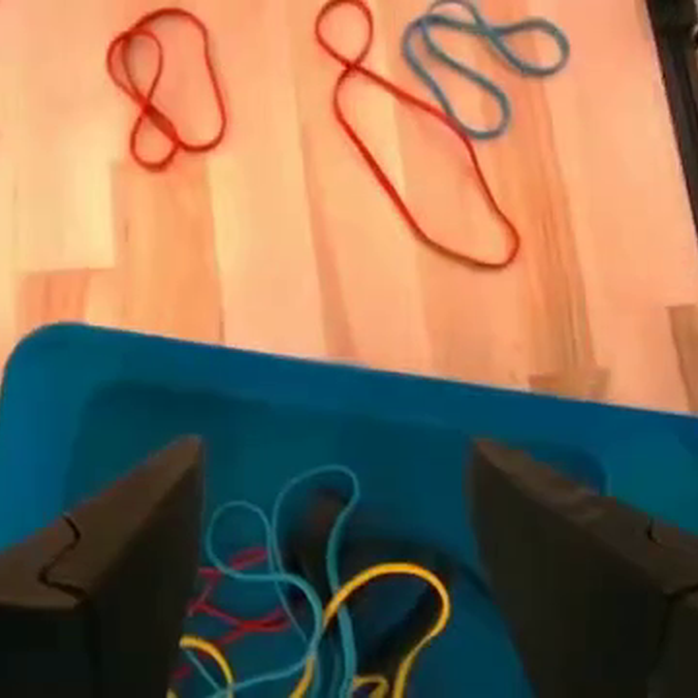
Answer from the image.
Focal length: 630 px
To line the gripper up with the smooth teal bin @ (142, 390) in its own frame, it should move 6.9 cm to the left and 4.9 cm down.
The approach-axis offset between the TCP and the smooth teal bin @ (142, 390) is 14.6 cm.
